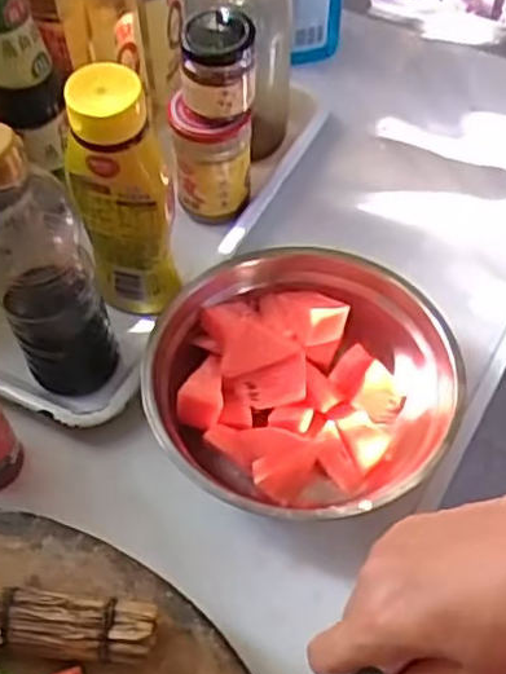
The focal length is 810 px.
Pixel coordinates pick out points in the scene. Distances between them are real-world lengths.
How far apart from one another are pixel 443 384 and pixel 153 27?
0.408m

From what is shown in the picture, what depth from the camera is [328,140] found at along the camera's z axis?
795mm

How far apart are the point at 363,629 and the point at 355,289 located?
36.5 centimetres

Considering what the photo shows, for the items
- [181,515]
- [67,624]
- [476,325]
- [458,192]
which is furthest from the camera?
[458,192]

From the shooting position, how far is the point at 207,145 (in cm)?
68.3

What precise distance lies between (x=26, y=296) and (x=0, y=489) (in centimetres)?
15.8

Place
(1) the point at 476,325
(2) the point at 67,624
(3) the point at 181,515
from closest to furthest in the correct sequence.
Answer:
1. (2) the point at 67,624
2. (3) the point at 181,515
3. (1) the point at 476,325

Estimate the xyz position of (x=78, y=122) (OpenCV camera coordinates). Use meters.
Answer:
(-0.117, -0.142, 0.550)

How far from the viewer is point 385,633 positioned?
0.330 metres

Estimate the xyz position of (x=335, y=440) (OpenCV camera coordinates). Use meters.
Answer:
(0.064, 0.081, 0.627)

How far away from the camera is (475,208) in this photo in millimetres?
770

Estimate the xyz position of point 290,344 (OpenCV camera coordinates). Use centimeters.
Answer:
(2.8, 0.7, 62.4)

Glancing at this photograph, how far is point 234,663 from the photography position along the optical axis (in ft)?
1.519

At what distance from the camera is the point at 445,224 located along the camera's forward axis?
764 millimetres

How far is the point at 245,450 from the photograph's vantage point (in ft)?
2.001

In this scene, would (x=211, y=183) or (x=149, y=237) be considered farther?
(x=211, y=183)

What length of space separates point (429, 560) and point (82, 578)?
24.5cm

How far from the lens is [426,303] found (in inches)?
25.04

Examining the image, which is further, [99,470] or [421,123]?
[421,123]

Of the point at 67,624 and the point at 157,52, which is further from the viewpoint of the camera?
the point at 157,52

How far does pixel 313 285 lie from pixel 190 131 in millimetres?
162

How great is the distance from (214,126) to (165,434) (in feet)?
0.848

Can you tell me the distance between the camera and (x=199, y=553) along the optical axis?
60.4cm
